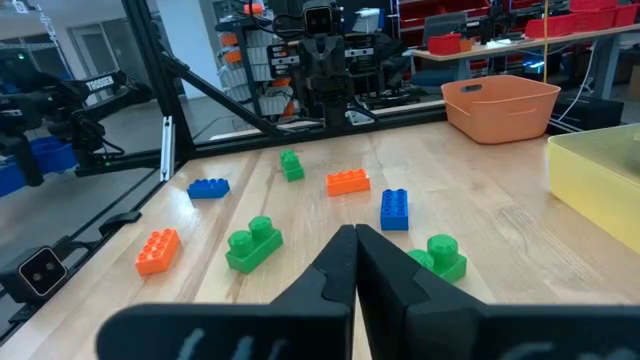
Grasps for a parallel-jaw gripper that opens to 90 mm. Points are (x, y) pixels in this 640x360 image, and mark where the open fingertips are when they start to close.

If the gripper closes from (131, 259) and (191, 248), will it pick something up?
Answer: Yes

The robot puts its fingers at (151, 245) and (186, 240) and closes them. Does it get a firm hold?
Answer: Yes

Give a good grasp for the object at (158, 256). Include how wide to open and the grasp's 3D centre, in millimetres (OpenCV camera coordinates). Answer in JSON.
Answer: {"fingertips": [[135, 252], [188, 257]], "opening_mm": 85, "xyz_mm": [-200, 91, 401]}

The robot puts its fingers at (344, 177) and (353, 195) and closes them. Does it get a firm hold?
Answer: Yes

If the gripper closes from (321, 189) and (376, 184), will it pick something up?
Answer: Yes

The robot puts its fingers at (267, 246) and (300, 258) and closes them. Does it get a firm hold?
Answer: No

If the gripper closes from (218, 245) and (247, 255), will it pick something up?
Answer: No

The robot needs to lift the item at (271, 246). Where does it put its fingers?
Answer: [[223, 266], [286, 235]]

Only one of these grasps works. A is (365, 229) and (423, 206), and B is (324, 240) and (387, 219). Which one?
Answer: A

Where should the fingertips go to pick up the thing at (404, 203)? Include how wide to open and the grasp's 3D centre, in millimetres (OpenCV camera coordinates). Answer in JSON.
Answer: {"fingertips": [[374, 214], [417, 213]], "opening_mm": 52, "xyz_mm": [91, 39, 403]}

